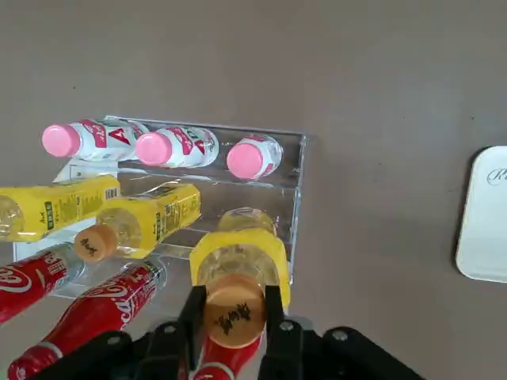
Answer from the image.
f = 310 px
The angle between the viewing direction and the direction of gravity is 12°.
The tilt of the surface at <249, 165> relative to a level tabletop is 3°.
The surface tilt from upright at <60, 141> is 81°.
